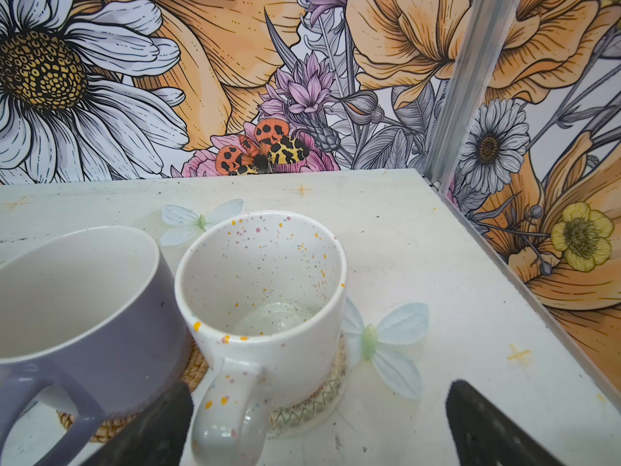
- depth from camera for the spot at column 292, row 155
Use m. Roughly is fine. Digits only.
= 0.44
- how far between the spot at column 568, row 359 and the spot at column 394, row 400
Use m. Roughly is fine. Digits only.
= 0.15
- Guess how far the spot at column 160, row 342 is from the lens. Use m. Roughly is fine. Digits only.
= 0.16
